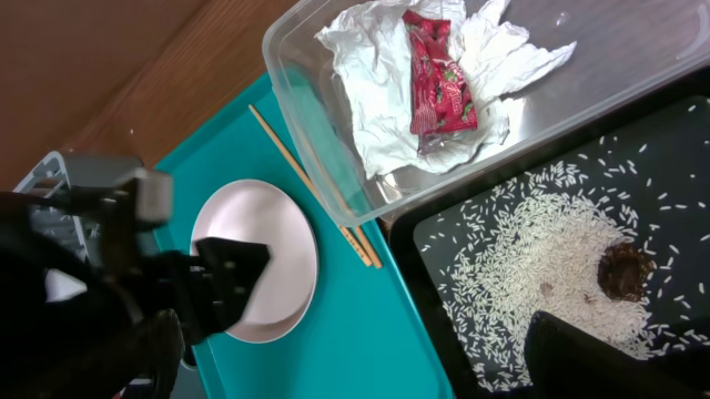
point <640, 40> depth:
27.0 cm
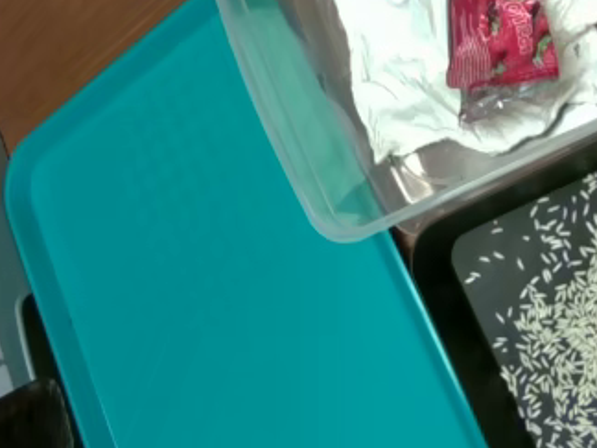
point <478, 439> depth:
32.6 cm
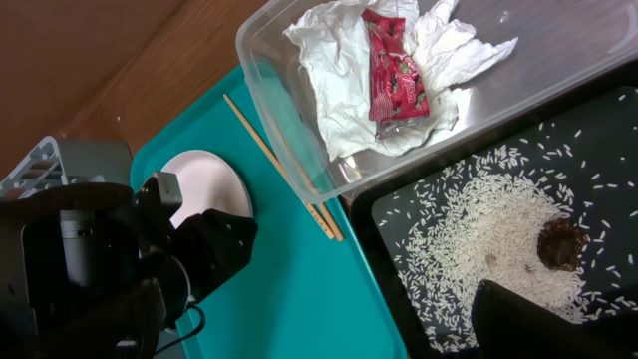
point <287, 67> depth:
37.0 cm
